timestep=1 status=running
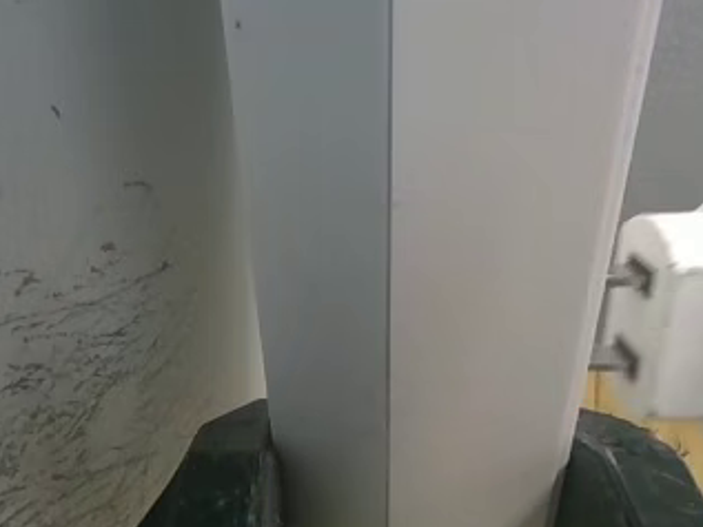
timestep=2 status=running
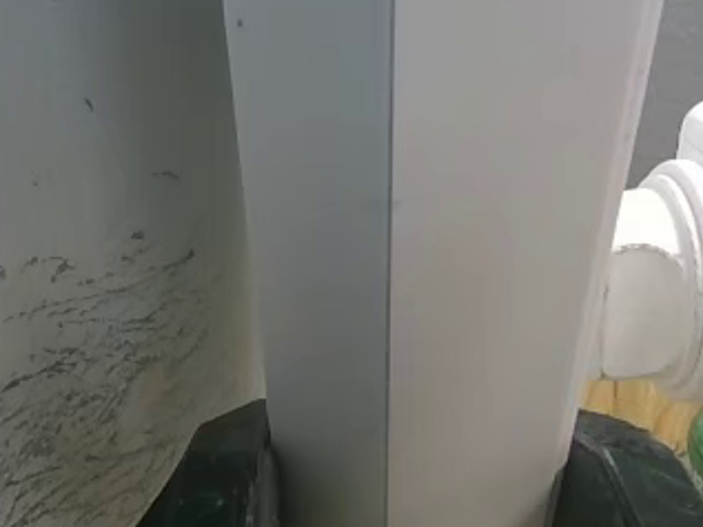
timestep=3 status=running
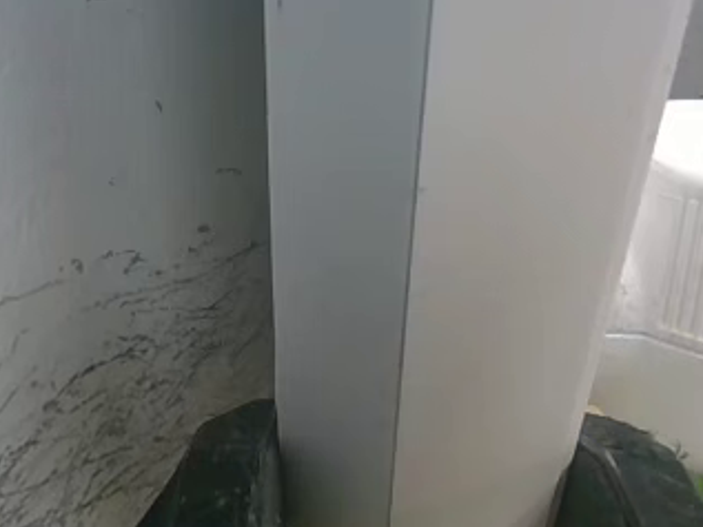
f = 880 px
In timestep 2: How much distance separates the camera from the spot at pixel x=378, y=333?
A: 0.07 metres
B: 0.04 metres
A
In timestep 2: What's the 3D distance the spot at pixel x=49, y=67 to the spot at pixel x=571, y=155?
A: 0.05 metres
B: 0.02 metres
A
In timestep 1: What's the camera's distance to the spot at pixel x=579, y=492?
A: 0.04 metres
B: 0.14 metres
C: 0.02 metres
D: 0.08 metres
D
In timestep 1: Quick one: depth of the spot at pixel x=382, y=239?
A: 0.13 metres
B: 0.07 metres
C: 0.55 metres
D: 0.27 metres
B
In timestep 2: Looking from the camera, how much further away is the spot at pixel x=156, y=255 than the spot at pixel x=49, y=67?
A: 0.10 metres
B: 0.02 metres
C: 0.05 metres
B
